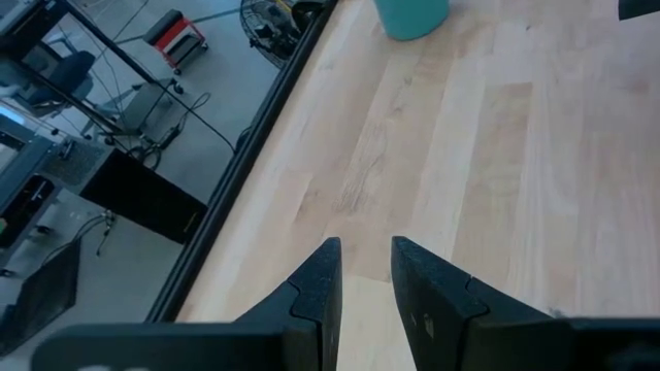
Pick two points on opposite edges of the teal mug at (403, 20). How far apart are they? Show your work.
Physical span ≈ 9.0 cm
Endpoints: (381, 20), (443, 20)
Span in pixels = 443 - 381 = 62 px
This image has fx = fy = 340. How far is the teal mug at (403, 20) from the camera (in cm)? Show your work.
Depth = focal length * physical span / span in pixels = 340 * 9.0 / 62 = 49.4 cm
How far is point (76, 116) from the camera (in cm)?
308.5
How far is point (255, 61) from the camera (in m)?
2.713
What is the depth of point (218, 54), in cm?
309.9
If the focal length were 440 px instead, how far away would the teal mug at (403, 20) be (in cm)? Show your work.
Depth = focal length * physical span / span in pixels = 440 * 9.0 / 62 = 63.9 cm
